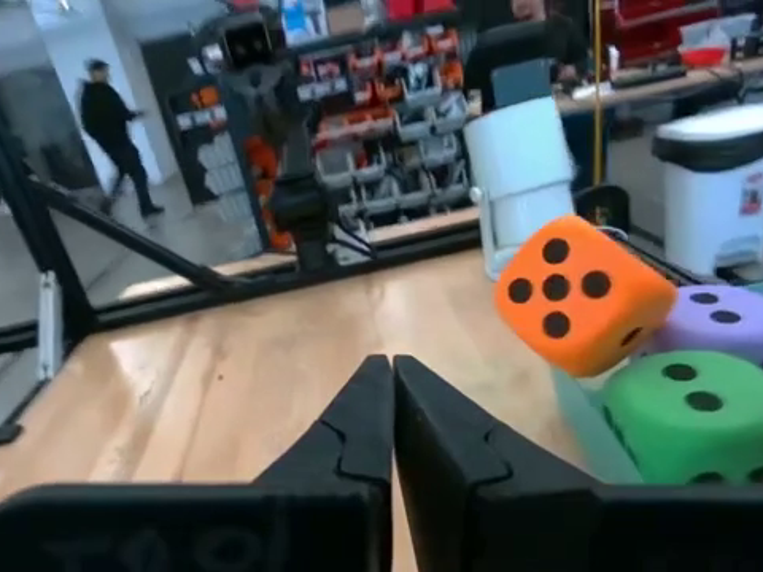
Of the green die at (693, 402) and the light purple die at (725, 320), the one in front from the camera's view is the green die.
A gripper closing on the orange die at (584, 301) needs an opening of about 3.6 in.
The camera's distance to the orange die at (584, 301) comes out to 11.6 in.
